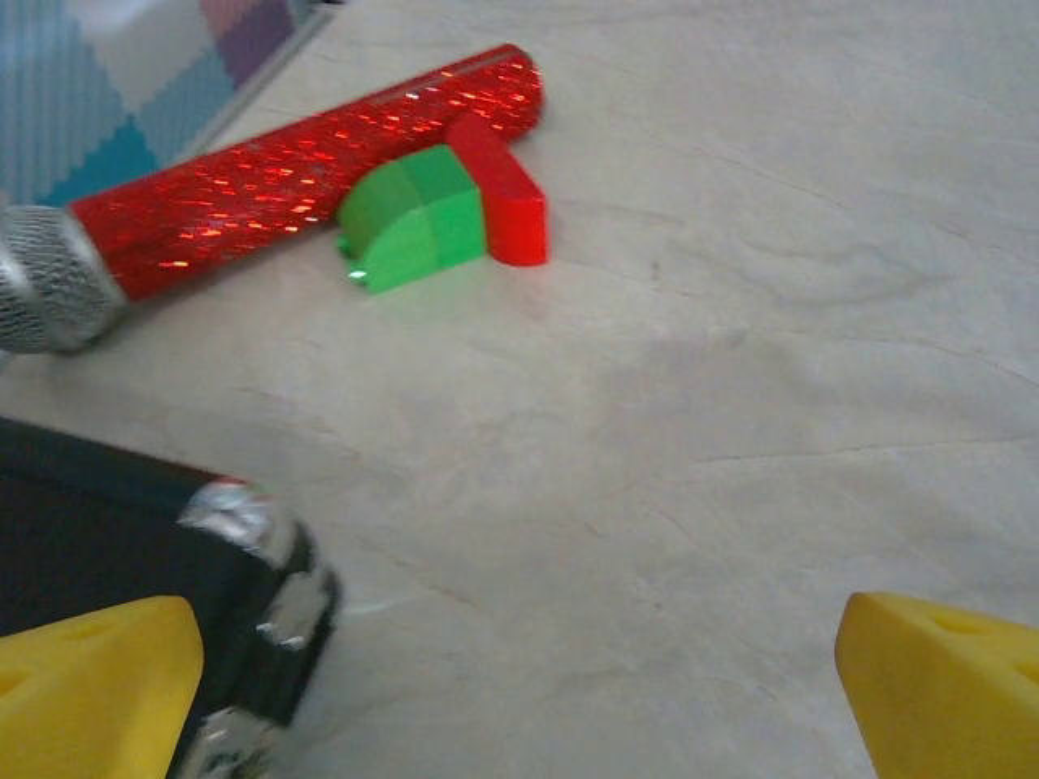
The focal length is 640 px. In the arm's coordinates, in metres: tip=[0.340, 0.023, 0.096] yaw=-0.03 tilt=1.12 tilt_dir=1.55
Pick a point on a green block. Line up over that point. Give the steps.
Green block: pixel (414, 219)
Going straight down, the gripper lands at: (523, 734)
Gap right in the image ≈ -0.035 m
Gap up in the image ≈ 0.157 m
Image right, in the arm's axes = (cos(yaw), sin(yaw)) = (cos(-0.03), sin(-0.03)) = (1.000, -0.030)
Image up, in the arm's axes = (-sin(yaw), cos(yaw)) = (0.030, 1.000)
Move = gap right × image right + gap up × image up = -0.035 × (1.000, -0.030) + 0.157 × (0.030, 1.000) = (-0.030, 0.158) m
Goal = tip + move = (0.340, 0.023) + (-0.030, 0.158) = (0.310, 0.181) m
Distance to move = √((-0.030)² + 0.158²) = 0.161 m
Already lined up (within 0.02 m)? 0.161 ≥ 0.02, so no
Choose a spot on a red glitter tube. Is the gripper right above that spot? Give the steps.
Red glitter tube: pixel (309, 179)
Going straight down, the gripper lands at: (523, 734)
Gap right in the image ≈ -0.075 m
Gap up in the image ≈ 0.181 m
Image right, in the arm's axes = (cos(yaw), sin(yaw)) = (cos(-0.03), sin(-0.03)) = (1.000, -0.030)
Image up, in the arm's axes = (-sin(yaw), cos(yaw)) = (0.030, 1.000)
Move = gap right × image right + gap up × image up = -0.075 × (1.000, -0.030) + 0.181 × (0.030, 1.000) = (-0.070, 0.183) m
Goal = tip + move = (0.340, 0.023) + (-0.070, 0.183) = (0.270, 0.206) m
Distance to move = √((-0.070)² + 0.183²) = 0.196 m
Lined up (within 0.02 m)? 0.196 ≥ 0.02, so no
